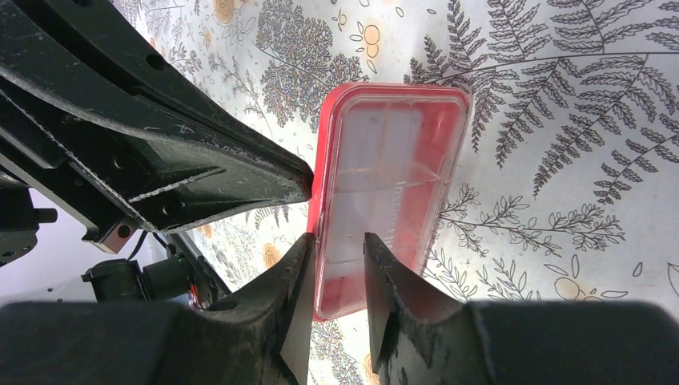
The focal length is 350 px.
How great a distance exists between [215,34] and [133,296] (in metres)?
0.38

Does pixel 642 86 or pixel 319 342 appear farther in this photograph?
pixel 319 342

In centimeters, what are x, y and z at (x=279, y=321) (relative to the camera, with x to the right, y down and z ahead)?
(-1.1, 2.2, 6.2)

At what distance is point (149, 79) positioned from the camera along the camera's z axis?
135mm

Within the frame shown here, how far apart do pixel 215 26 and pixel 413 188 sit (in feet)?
0.86

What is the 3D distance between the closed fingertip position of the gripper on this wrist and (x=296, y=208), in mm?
136

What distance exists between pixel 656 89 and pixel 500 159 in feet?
0.17

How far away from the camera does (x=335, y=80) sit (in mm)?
211

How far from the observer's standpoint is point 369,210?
0.15m

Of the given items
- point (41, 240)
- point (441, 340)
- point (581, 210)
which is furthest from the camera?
point (41, 240)

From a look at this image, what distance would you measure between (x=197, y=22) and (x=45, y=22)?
241 millimetres

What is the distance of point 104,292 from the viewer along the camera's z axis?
464 millimetres

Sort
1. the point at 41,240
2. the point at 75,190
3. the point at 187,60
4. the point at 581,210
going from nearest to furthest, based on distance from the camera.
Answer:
the point at 581,210 < the point at 75,190 < the point at 187,60 < the point at 41,240

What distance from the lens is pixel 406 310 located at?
0.217 feet

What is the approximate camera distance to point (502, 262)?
0.513ft

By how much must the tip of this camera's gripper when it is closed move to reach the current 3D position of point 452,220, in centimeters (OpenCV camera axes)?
(5.5, -0.7, 2.2)

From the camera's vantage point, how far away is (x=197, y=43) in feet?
1.15

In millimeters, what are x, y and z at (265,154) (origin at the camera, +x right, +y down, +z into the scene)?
(-31, -17, 141)

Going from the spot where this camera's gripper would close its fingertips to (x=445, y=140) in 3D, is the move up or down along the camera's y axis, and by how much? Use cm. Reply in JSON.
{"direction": "up", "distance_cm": 4.3}

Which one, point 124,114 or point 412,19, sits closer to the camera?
point 124,114

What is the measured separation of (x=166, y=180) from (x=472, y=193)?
13.6 cm

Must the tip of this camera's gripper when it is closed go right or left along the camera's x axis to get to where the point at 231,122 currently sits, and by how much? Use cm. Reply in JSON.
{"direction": "left", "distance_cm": 4.5}

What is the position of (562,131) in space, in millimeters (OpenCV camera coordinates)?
(81, -24, 126)

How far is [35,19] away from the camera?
0.412 ft

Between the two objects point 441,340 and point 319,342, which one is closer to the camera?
point 441,340

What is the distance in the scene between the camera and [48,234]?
68.3 cm

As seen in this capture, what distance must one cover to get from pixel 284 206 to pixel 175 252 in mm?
389
